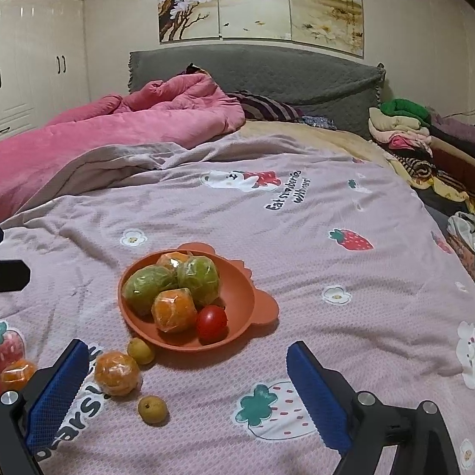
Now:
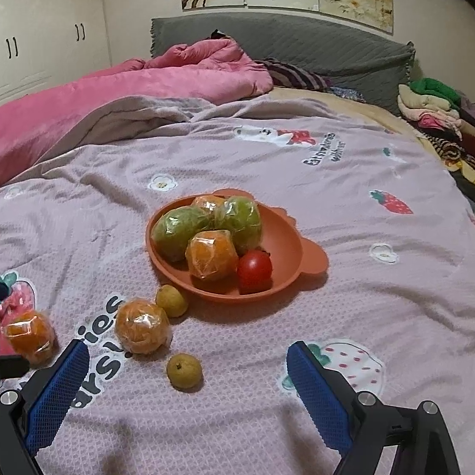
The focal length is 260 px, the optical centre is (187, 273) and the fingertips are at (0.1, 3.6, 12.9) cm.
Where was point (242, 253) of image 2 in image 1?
[201, 308]
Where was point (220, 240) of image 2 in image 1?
[180, 298]
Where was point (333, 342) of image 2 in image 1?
[280, 382]
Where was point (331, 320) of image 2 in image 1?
[279, 363]
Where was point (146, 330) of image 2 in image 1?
[119, 377]
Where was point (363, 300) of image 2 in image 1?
[311, 343]
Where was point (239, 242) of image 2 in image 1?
[198, 298]
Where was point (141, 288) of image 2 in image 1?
[116, 339]
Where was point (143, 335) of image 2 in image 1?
[118, 381]
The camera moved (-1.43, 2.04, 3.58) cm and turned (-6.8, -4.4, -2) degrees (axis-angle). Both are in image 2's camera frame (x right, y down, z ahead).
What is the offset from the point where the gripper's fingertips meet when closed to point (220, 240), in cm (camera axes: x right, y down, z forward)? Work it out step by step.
Same point in image 1: (180, 298)
Lens distortion: small
Without the rotation = (180, 298) rotated by (6.8, 4.4, 2) degrees = (200, 267)
Disparity in y = 267 - 240 = 27 px
Pixels from centre = 267 - 273 = -6 px
Depth = (focal length · move down - pixels from centre · move ahead) / disparity = (260 · 2.04 - (-6) · 3.58) / 27 = (530.4 - (-21.48)) / 27 = 551.88 / 27 = 20.4 cm
Right of the camera ≈ 2.7 cm
Down from the camera ≈ -2.7 cm
Offset = (right, down, depth) - fingertips = (2.7, -2.7, 20.4) - (0.1, 3.6, 12.9) = (2.6, -6.3, 7.5) cm
Is that point where the fingertips would close? no
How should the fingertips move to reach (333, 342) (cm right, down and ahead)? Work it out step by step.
Same point in image 1: (280, 382)
Lens distortion: too large to triangulate
Depth by eye ≈ 15.7 cm
Right of the camera ≈ 10.3 cm
Down from the camera ≈ 4.9 cm
Offset = (right, down, depth) - fingertips = (10.3, 4.9, 15.7) - (0.1, 3.6, 12.9) = (10.2, 1.3, 2.8) cm
Is that point where the fingertips would close? no
